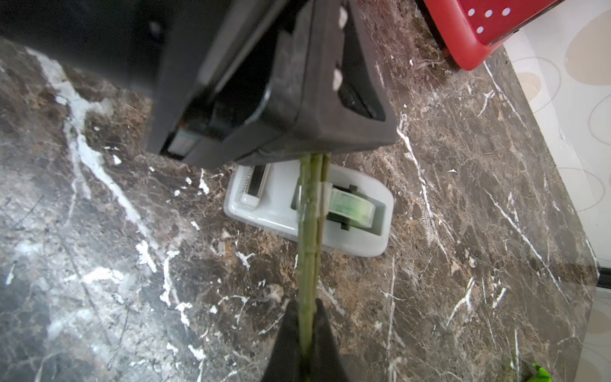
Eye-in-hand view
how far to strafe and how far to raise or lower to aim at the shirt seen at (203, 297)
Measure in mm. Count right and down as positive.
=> Not in the image.
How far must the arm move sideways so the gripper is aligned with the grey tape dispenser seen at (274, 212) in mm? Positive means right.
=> -21
